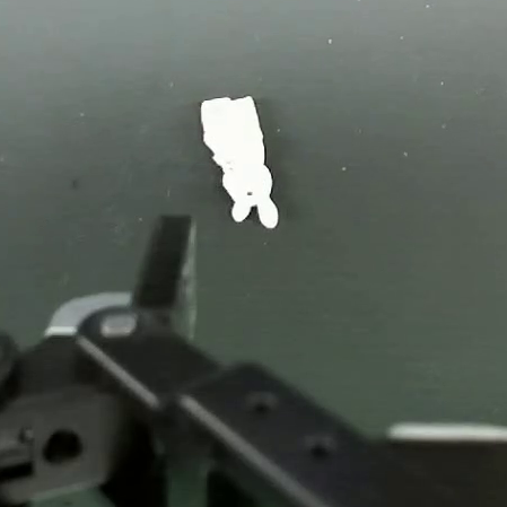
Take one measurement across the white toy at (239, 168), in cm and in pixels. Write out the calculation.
Real size ≈ 8.4 cm
Opposite edges: (225, 97), (249, 213)
Size in the image = √((249 − 225)² + (213 − 97)²) = 118 px
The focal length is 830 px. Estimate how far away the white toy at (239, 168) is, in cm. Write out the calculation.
Distance from the camera = focal length × real size / size in the image = 830 × 8.4 / 118 = 59.1 cm
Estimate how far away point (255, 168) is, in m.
0.57
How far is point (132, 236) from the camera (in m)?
0.61
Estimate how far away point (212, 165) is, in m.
0.59
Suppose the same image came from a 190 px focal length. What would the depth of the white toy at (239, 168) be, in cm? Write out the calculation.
Distance from the camera = focal length × real size / size in the image = 190 × 8.4 / 118 = 13.5 cm
